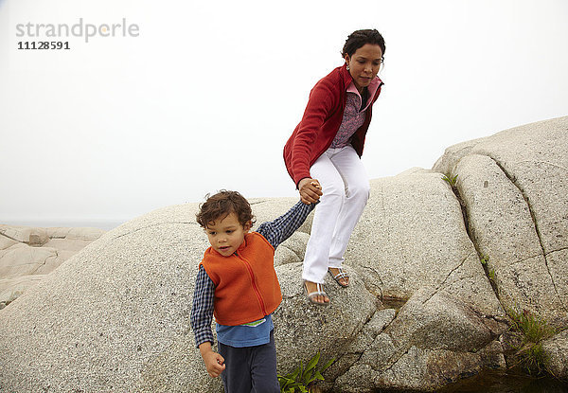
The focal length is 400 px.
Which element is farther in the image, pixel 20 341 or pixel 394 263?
pixel 394 263

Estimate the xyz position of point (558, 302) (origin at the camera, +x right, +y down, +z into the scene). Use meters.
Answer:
(3.46, 1.34, 5.07)

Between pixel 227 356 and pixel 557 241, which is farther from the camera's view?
pixel 557 241

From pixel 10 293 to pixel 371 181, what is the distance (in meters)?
7.02

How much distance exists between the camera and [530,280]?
529 centimetres

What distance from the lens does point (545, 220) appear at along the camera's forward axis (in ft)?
18.6

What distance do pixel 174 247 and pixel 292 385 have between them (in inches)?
91.2

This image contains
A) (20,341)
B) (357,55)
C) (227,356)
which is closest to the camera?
(227,356)

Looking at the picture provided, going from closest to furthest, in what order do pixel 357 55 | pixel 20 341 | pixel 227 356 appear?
pixel 227 356
pixel 357 55
pixel 20 341

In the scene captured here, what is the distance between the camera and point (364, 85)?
161 inches

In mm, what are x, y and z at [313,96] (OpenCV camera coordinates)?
(296, -998, 3990)

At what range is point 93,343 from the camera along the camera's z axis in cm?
431

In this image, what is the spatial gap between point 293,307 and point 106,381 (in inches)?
79.6

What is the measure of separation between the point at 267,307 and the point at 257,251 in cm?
42

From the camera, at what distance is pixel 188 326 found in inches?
171

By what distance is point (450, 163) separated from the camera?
27.2 ft

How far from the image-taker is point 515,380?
13.9 ft

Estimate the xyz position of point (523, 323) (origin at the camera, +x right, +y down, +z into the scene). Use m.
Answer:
(2.88, 1.52, 4.82)

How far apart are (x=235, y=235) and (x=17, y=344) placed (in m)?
3.53

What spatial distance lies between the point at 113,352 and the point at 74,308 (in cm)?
92

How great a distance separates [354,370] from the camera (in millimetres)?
4324

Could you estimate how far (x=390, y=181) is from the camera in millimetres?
7633

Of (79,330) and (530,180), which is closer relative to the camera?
(79,330)
